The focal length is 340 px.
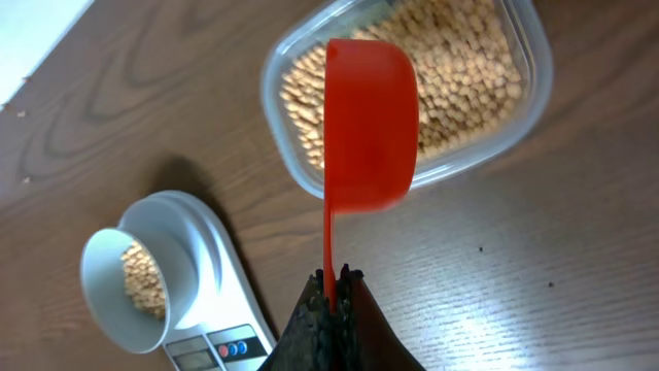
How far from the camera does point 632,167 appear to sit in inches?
8.25

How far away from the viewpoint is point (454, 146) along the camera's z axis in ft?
0.646

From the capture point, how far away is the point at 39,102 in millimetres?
453

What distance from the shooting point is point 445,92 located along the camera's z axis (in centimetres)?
21.0

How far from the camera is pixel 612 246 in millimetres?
219

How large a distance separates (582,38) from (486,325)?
0.212 m

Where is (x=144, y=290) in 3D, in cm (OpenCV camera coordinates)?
(-18.4, 10.8, 33.6)

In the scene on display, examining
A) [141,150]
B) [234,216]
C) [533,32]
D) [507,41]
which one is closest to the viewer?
[533,32]

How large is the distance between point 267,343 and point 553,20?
354 mm

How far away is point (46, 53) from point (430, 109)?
1.608 ft

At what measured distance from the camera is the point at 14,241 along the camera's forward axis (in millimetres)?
534

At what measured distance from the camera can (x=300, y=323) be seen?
2.89 inches

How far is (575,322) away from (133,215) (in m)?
0.399

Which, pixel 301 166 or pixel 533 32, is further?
pixel 301 166

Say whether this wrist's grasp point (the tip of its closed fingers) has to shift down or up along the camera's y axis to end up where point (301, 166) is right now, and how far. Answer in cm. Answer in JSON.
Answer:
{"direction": "up", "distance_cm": 4.6}

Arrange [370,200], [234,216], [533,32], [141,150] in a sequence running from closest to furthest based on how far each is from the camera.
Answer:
[370,200]
[533,32]
[234,216]
[141,150]

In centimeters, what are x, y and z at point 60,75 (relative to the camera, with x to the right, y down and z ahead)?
(-34.2, -13.9, 42.5)

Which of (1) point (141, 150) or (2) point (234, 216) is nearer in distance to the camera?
(2) point (234, 216)

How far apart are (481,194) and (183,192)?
0.285 meters

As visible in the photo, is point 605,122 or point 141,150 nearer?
point 605,122

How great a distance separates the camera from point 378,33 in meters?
0.215

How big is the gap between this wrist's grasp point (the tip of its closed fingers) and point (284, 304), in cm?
25.8

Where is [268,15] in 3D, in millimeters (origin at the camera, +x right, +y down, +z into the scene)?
(-52, -149, 296)

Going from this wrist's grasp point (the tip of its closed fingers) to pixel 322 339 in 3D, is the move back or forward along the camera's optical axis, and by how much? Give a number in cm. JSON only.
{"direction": "back", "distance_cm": 2.8}

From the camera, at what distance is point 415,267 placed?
0.904 ft

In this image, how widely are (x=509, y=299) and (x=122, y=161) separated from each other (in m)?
0.430

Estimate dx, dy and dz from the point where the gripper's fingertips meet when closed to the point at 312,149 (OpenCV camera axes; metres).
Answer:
(-0.009, -0.058, 0.135)
